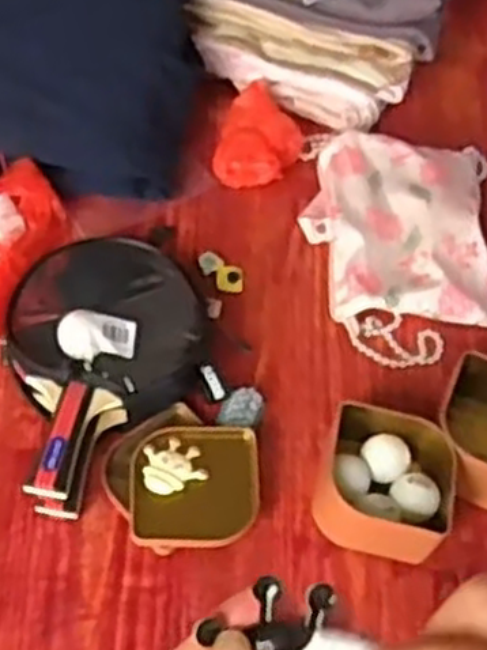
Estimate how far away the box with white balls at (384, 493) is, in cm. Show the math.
Opposite edges: (407, 413), (371, 556)
Real span ≈ 11.7 cm
Span in the image = √((407 − 371)² + (556 − 413)²) = 147 px
Focal length ≈ 1010 px
Depth = focal length × real span ÷ span in the image = 1010 × 11.7 ÷ 147 = 80.4 cm
